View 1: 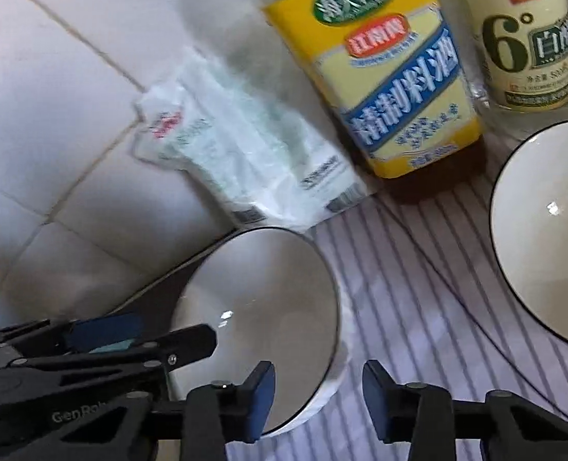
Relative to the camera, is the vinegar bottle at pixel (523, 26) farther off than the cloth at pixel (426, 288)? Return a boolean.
false
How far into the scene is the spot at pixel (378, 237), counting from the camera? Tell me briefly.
I'd say 10.0 in.
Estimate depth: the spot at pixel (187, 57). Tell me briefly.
Estimated at 8.6 in.
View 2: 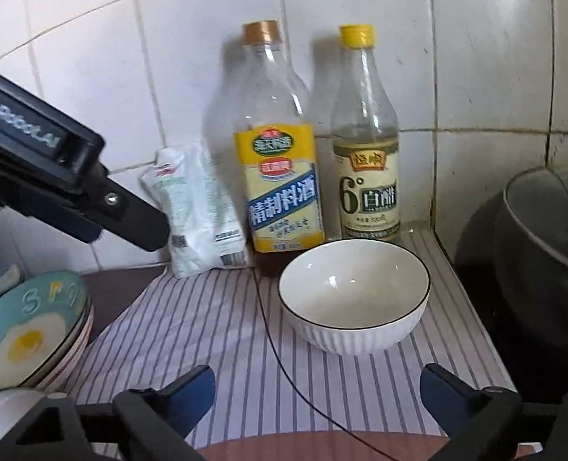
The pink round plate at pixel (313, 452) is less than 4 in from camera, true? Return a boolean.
false
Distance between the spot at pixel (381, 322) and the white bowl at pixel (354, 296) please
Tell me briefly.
Estimated: 1.5 in.
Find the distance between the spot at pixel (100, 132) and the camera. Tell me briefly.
Close to 16.6 in.
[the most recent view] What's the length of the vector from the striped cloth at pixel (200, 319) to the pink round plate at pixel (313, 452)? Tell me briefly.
Close to 7.3 in.
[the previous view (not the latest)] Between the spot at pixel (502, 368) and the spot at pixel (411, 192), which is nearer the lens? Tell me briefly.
The spot at pixel (502, 368), it seems.
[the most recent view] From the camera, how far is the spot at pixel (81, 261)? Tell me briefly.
Its depth is about 19.9 in.
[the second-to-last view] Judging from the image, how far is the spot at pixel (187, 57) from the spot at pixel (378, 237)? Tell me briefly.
Straight line: 6.8 in.
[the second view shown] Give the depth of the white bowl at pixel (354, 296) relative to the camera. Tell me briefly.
13.7 in.
